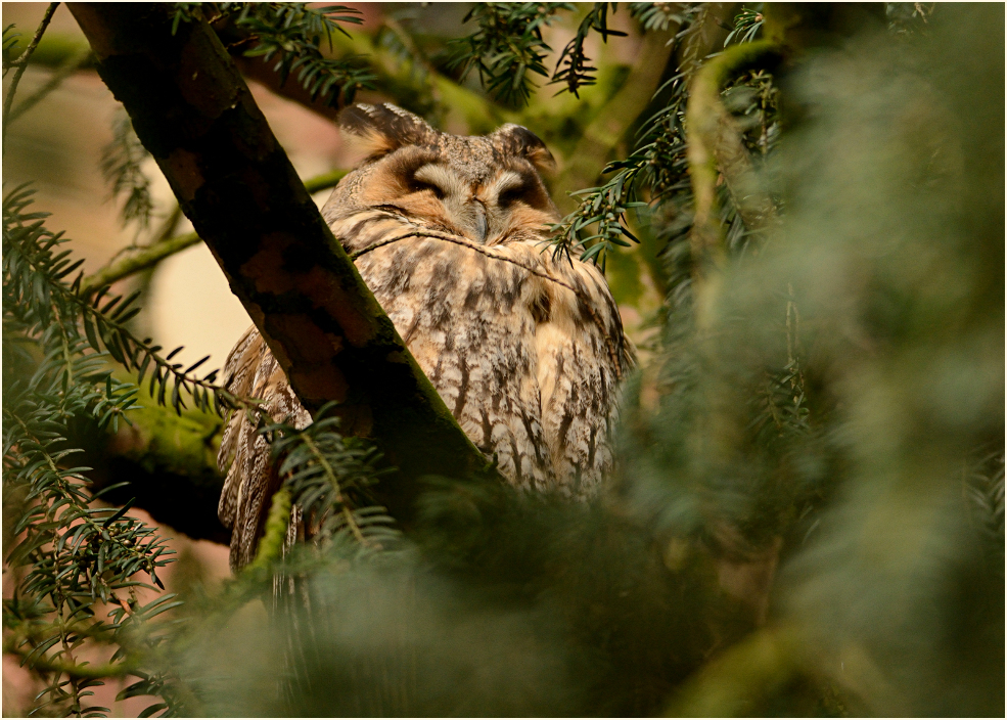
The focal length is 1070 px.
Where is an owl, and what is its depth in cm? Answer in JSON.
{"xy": [460, 309], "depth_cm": 55.9}
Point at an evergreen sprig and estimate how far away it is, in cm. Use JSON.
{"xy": [128, 172], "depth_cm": 64.1}
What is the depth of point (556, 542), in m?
0.320
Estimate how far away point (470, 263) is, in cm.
57.5
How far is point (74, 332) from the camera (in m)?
0.382
